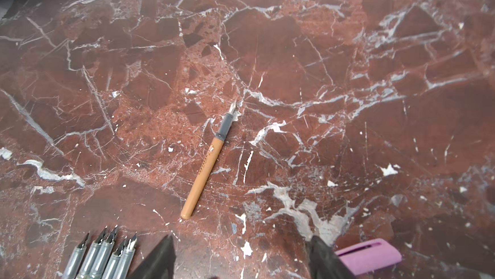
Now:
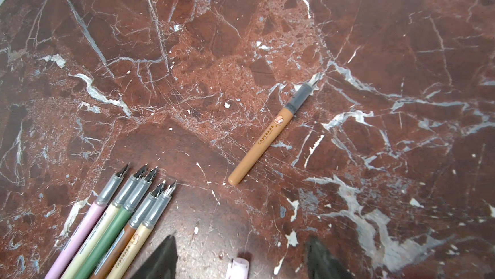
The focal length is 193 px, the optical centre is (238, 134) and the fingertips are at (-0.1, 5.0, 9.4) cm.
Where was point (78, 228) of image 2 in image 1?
out of view
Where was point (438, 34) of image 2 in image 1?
[315, 49]
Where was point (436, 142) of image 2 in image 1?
[334, 131]
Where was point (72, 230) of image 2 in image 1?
out of view
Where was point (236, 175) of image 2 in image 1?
[187, 209]
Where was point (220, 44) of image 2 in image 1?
[155, 98]
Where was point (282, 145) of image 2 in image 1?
[222, 170]
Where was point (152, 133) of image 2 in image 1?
[107, 195]
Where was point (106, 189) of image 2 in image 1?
[70, 264]
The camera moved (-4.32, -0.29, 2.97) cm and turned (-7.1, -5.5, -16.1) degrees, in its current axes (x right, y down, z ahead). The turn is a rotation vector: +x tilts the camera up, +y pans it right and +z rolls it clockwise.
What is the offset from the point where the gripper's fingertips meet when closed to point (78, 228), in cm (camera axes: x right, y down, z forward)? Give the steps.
In image 1: out of view, so can't triangulate
Depth ≈ 18.7 cm
Right of the camera ≈ -15.6 cm
Down from the camera ≈ 8.6 cm
From the fingertips = (right, down, depth) − fingertips = (-15.6, 8.6, 18.7) − (-0.1, 5.0, 9.4) = (-15.5, 3.6, 9.3) cm
Is that point where the fingertips would close? no
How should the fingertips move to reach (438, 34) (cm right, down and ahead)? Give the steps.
In image 1: (315, 49)
Lens distortion: small
Without the rotation = (315, 49) rotated by (7.1, 5.5, 16.1) degrees = (370, 45)
Disparity in x = 370 − 438 = -68 px
Pixels from centre = 370 − 238 = 132 px
Depth = (focal length × move right − pixels from centre × move ahead) / disparity = (193 × (-4.32) − 132 × 2.97) / (-68) = (-833.76 − 392.04) / (-68) = -1225.8 / (-68) = 18.0 cm
Right of the camera ≈ 18.7 cm
Down from the camera ≈ -8.8 cm
From the fingertips = (right, down, depth) − fingertips = (18.7, -8.8, 18.0) − (-0.1, 5.0, 9.4) = (18.8, -13.8, 8.6) cm
Is that point where the fingertips would close? no
